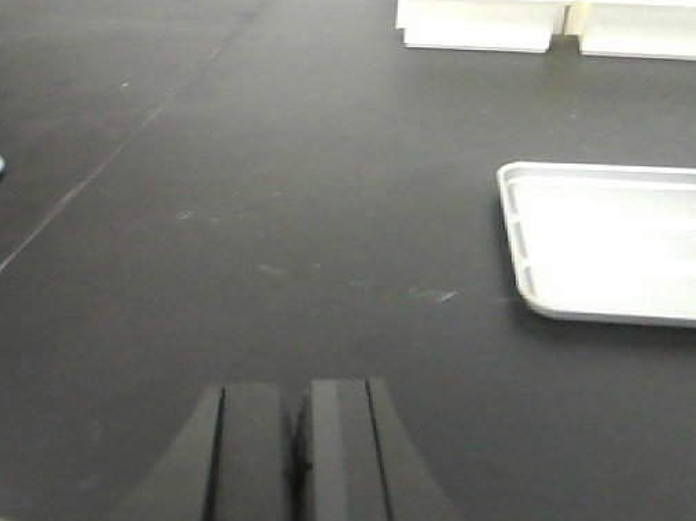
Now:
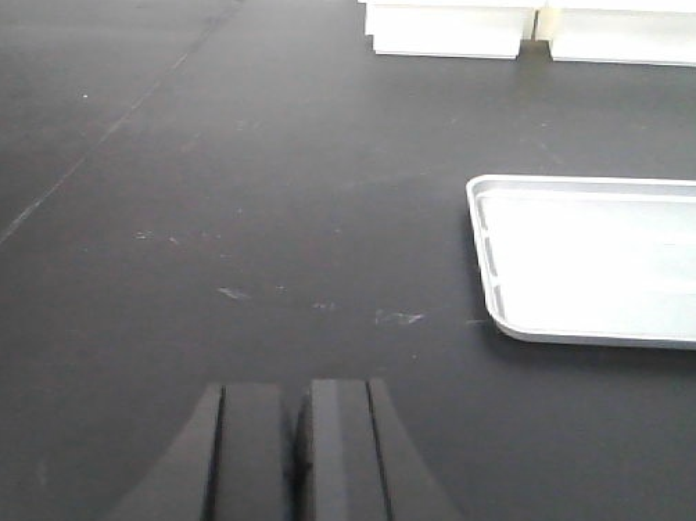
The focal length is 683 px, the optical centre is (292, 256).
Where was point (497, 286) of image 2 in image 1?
[527, 267]
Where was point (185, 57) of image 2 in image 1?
[220, 48]
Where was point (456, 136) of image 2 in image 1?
[487, 126]
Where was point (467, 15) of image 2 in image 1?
[500, 9]
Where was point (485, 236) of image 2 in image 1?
[516, 220]
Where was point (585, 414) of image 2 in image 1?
[613, 388]
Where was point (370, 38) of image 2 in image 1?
[402, 31]
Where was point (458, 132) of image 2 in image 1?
[489, 122]
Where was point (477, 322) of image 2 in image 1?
[508, 300]
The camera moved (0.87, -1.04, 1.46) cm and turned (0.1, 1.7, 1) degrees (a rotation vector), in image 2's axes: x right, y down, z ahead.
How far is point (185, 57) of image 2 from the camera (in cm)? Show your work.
Same point in image 1: (220, 48)
Lens distortion: small
With the camera's turn undone = (220, 48) rotated by (-0.1, -1.7, -1) degrees = (196, 50)
Disparity in x = 196 − 185 = 11 px
Pixels from centre = 196 − 292 = -96 px
Depth = (focal length × move right − pixels from centre × move ahead) / disparity = (683 × 0.87 − (-96) × 1.46) / 11 = (594.21 − (-140.16)) / 11 = 734.37 / 11 = 66.8 cm
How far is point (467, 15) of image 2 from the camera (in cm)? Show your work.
Same point in image 1: (500, 9)
Lens distortion: small
With the camera's turn undone = (500, 9) rotated by (-0.1, -1.7, -1) degrees = (474, 9)
Disparity in x = 474 − 467 = 7 px, too small to triangulate
Estimated depth ≈ 59.4 cm
